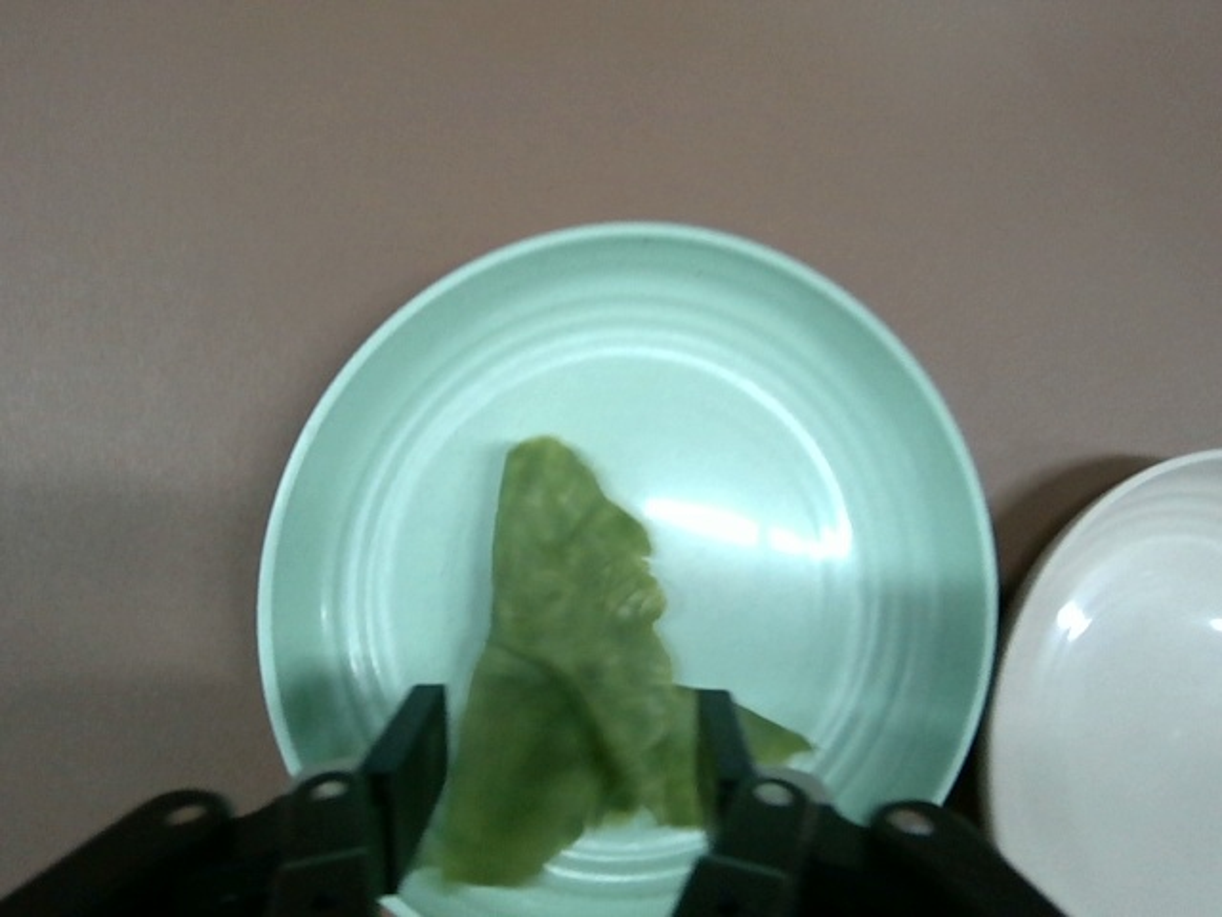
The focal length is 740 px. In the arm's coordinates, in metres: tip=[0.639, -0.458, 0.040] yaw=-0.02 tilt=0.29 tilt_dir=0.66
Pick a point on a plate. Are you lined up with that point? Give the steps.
Plate: at (739, 405)
Where the gripper would land: (564, 735)
Error right in the image ≈ 0.059 m
Error up in the image ≈ 0.084 m
Image right, in the arm's axes = (cos(yaw), sin(yaw)) = (cos(-0.02), sin(-0.02)) = (1.000, -0.020)
Image up, in the arm's axes = (-sin(yaw), cos(yaw)) = (0.020, 1.000)
Move = error right · image right + error up · image up = 0.059 · (1.000, -0.020) + 0.084 · (0.020, 1.000) = (0.061, 0.083) m
Target = tip + move = (0.639, -0.458) + (0.061, 0.083) = (0.700, -0.375) m
Length of the move = √(0.061² + 0.083²) = 0.103 m
Lined up (within 0.02 m)? 0.103 ≥ 0.02, so no
